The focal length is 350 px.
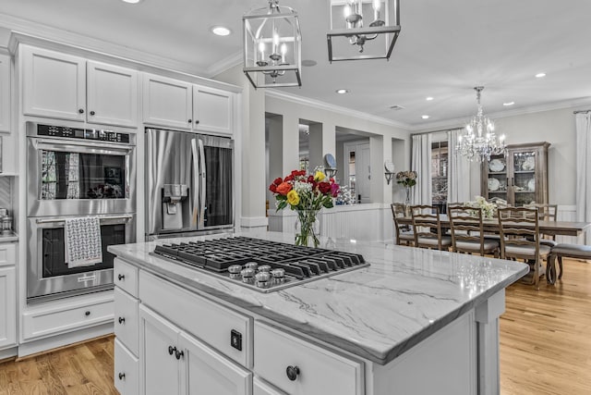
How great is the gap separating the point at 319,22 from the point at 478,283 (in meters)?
2.64

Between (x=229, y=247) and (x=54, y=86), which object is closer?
(x=229, y=247)

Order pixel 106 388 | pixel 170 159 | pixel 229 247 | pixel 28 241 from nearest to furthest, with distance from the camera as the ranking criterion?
pixel 229 247 → pixel 106 388 → pixel 28 241 → pixel 170 159

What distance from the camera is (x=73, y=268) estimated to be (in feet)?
8.93

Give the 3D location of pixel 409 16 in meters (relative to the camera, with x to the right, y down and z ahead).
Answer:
(0.96, -1.52, 2.94)

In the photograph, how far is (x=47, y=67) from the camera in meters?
2.60

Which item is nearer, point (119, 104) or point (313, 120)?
point (119, 104)

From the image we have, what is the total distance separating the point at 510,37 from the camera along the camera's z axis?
335 cm

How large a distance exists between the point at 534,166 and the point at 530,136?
2.34 feet

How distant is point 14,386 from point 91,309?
2.28 feet

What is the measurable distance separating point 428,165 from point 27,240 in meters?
6.94

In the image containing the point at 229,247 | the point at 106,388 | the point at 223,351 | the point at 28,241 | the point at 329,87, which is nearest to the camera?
the point at 223,351

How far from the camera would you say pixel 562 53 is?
372 centimetres

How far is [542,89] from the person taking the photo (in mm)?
5074

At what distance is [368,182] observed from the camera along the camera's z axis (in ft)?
26.5

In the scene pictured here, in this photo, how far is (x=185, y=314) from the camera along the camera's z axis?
4.39ft

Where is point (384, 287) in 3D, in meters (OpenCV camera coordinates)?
(0.29, 0.29, 1.13)

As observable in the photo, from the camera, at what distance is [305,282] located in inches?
45.6

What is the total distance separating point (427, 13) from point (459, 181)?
190 inches

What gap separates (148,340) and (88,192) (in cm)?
168

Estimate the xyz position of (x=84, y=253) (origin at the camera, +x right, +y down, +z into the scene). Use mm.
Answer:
(-1640, 431, 2727)

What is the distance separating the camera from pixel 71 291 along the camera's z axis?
2713 mm
